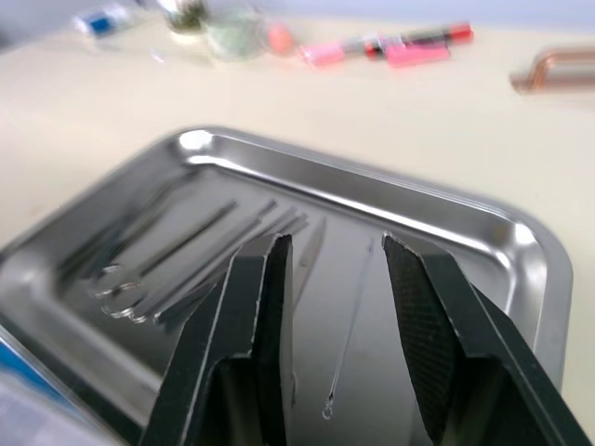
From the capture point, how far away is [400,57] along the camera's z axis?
415 millimetres

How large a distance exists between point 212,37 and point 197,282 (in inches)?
14.49

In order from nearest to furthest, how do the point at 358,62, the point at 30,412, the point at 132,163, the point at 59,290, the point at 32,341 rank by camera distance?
the point at 30,412
the point at 32,341
the point at 59,290
the point at 132,163
the point at 358,62

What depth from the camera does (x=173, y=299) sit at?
23.4 centimetres

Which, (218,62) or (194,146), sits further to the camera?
(218,62)

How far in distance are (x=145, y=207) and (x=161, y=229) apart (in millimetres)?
25

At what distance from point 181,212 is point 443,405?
0.265 meters

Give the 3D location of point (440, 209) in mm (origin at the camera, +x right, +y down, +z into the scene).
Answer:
(87, -7, 221)

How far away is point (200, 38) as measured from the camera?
20.71 inches

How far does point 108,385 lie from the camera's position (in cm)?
18.9

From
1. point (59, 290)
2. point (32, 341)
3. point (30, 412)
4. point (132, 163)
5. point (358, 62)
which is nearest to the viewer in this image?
point (30, 412)

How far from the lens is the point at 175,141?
12.17 inches

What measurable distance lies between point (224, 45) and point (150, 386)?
427 mm

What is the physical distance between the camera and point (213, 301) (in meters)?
0.064

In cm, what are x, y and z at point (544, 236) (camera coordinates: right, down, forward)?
(13.4, 0.8, 19.5)

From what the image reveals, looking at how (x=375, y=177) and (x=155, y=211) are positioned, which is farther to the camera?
(x=155, y=211)

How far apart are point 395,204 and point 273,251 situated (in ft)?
0.587

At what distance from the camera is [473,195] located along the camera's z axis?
213 millimetres

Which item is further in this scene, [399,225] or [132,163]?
[132,163]

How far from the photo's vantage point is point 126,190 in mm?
287

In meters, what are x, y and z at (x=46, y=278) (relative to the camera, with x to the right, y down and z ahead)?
(-0.172, 0.039, 0.246)

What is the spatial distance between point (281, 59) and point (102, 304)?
0.385 metres

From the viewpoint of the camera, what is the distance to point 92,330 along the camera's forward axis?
220 mm
